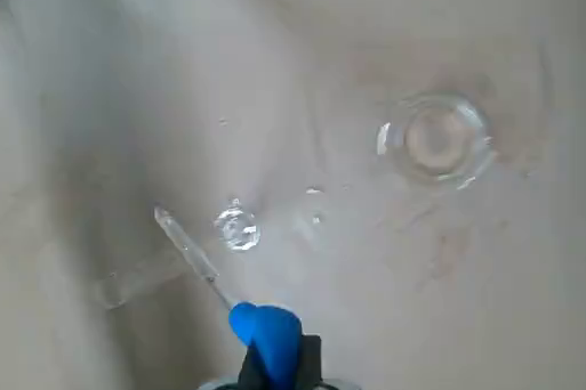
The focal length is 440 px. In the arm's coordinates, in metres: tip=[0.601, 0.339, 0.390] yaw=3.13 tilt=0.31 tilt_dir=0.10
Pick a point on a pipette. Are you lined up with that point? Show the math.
Pipette: pixel (245, 308)
Where the gripper would land: (406, 199)
Gap right in the image ≈ -0.013 m
Gap up in the image ≈ 0.019 m, after correcting for the viewing angle (in raw pixels, the point is below the landing spot)
Image right, in the arm's axes = (cos(yaw), sin(yaw)) = (cos(3.13), sin(3.13)) = (-1.000, 0.012)
Image up, in the arm's axes = (-sin(yaw), cos(yaw)) = (-0.012, -1.000)
Move = gap right × image right + gap up × image up = -0.013 × (-1.000, 0.012) + 0.019 × (-0.012, -1.000) = (0.013, -0.019) m
Goal = tip + move = (0.601, 0.339) + (0.013, -0.019) = (0.614, 0.320) m
Length of the move = √(0.013² + (-0.019)²) = 0.023 m
Lined up (within 0.02 m)? 0.023 ≥ 0.02, so no
